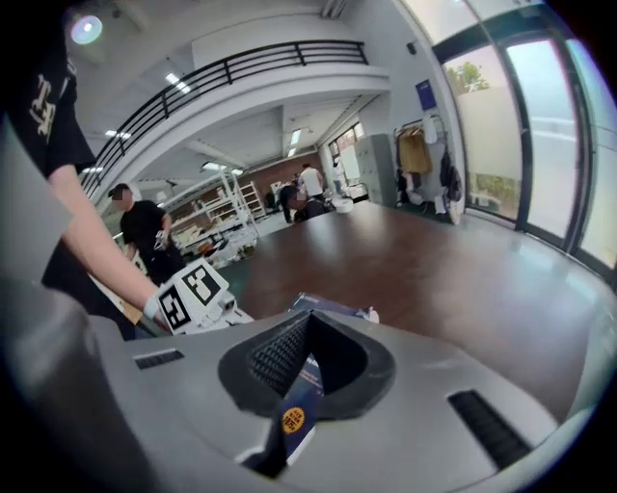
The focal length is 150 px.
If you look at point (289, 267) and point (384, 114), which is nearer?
point (289, 267)

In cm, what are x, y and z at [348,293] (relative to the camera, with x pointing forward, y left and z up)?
(33.9, -9.6, -13.0)

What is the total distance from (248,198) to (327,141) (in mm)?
3807

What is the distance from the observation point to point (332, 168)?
538.7 cm

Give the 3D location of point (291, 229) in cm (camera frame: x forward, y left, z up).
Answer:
(90.3, 11.3, 6.8)

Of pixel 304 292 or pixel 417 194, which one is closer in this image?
pixel 304 292

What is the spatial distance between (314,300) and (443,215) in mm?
2534

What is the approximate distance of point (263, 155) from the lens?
192.28 inches

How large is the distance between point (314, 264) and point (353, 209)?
594 millimetres

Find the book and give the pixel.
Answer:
(328, 307)

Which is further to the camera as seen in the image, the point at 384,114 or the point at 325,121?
the point at 325,121

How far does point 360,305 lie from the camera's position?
298 mm

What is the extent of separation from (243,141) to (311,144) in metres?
2.648

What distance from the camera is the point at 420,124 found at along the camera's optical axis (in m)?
1.552

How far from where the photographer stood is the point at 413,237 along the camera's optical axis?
1.505 feet

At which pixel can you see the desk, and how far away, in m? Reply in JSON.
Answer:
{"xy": [415, 260], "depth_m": 0.360}

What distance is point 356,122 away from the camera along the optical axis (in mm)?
3709

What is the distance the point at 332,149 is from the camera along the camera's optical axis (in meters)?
5.206

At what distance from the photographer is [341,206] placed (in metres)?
0.913
